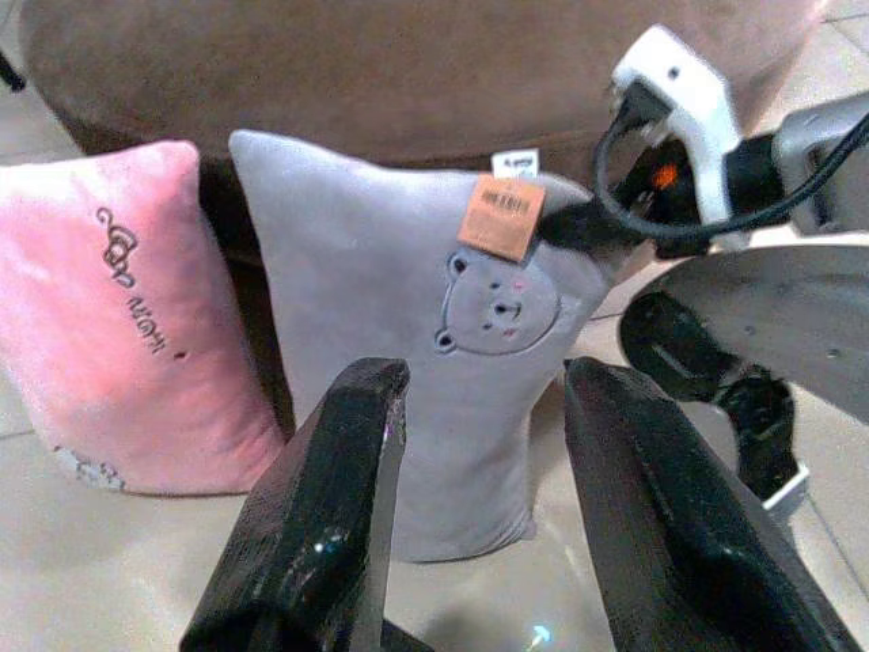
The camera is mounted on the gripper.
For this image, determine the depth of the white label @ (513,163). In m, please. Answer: Roughly 0.35 meters.
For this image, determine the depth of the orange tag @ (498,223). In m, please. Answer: Roughly 0.34 meters.
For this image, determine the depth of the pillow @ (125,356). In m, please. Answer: Roughly 0.44 meters.
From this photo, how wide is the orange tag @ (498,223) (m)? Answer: Roughly 0.04 meters.
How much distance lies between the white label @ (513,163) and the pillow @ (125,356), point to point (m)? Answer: Roughly 0.34 meters.
